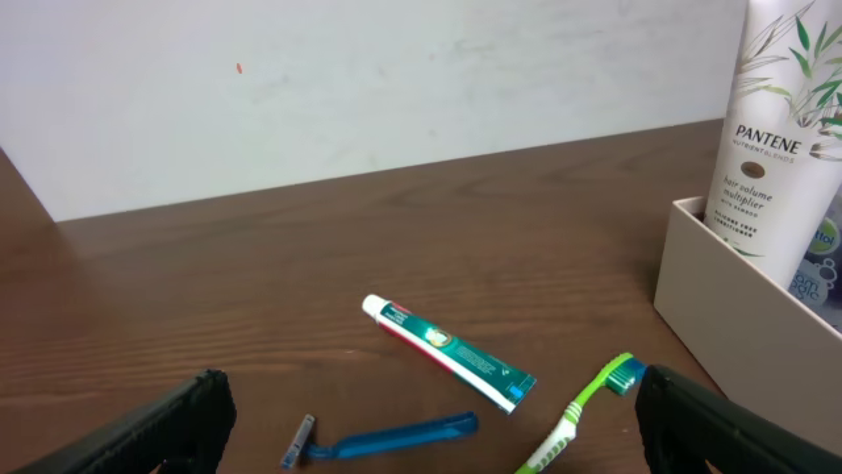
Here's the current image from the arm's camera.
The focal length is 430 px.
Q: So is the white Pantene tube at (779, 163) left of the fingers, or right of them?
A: I'd say right.
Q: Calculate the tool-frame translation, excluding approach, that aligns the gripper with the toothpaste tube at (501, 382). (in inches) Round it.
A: The gripper should go 2 inches to the right and 5 inches down.
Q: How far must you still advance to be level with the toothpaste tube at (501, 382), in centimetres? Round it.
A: I'd say 14 centimetres.
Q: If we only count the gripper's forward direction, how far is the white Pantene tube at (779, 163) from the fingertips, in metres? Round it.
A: 0.13 metres.
